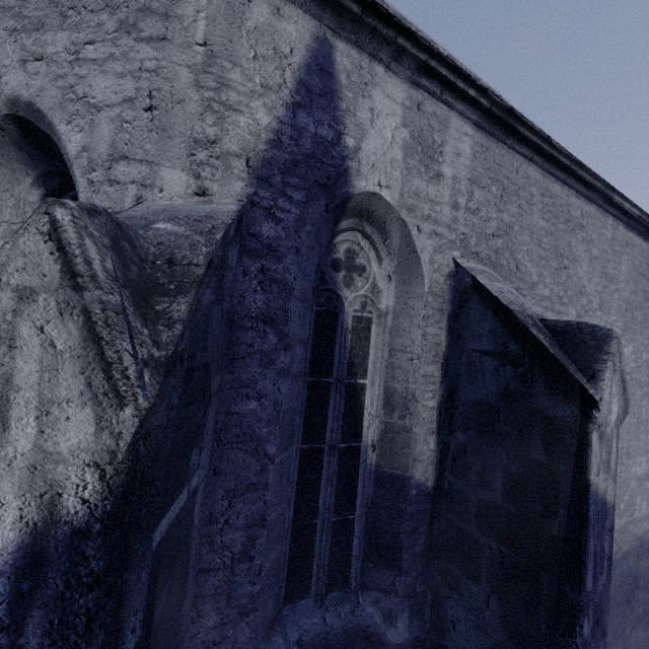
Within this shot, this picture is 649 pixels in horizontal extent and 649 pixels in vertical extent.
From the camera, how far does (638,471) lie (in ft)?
19.0

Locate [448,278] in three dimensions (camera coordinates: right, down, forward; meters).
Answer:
(1.24, -0.46, 3.25)

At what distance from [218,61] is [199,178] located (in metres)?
0.80

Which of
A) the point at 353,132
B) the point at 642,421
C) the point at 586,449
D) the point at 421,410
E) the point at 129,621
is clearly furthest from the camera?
the point at 642,421

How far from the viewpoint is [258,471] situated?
2.28 metres

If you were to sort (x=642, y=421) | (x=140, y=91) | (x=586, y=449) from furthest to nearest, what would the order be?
(x=642, y=421)
(x=586, y=449)
(x=140, y=91)

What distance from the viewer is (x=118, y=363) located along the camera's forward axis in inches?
34.9

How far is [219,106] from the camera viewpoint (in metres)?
2.14

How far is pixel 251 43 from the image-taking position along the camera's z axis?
2234 mm

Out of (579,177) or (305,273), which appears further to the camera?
(579,177)

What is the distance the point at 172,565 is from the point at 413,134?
3.59m

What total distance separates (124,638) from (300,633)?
86.0 inches

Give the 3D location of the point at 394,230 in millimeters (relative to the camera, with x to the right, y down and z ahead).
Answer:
(654, -870, 3010)

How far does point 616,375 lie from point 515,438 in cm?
85

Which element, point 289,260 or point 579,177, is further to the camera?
point 579,177

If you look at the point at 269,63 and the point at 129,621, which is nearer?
the point at 129,621

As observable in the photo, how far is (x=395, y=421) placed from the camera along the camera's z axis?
10.0 feet

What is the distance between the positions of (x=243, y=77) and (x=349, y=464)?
316 centimetres

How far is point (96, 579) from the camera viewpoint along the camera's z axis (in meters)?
0.89

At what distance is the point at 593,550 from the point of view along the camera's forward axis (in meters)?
2.26

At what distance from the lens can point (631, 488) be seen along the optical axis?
5.62 m

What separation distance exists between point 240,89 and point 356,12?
3.83 ft

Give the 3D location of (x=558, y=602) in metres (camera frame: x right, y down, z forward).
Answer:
(1.65, 1.97, 2.29)
